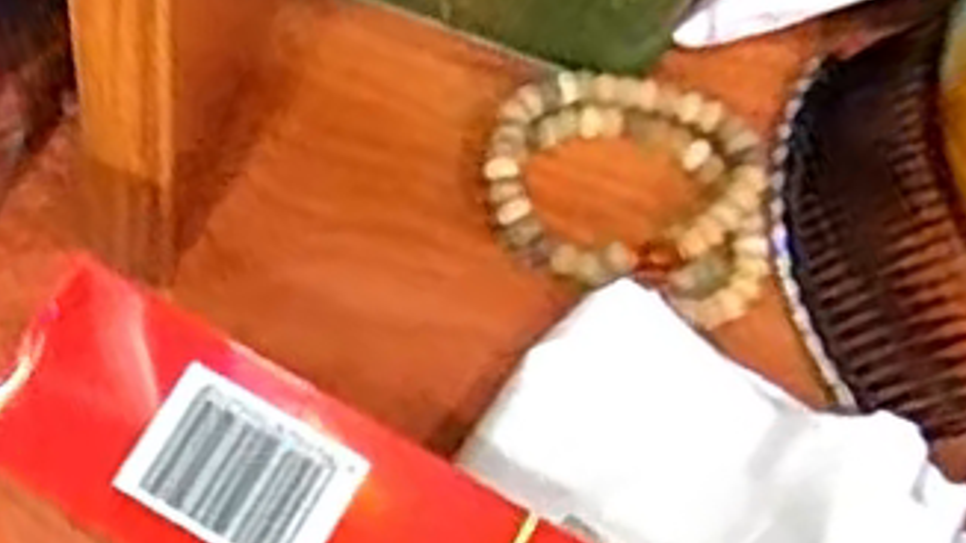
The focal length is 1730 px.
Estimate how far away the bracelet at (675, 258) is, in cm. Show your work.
Edges: (482, 198), (768, 198)
Real span ~ 7.6 cm
Apparent span = 768 - 482 = 286 px
Depth = focal length * real span / apparent span = 1730 * 7.6 / 286 = 46.0 cm
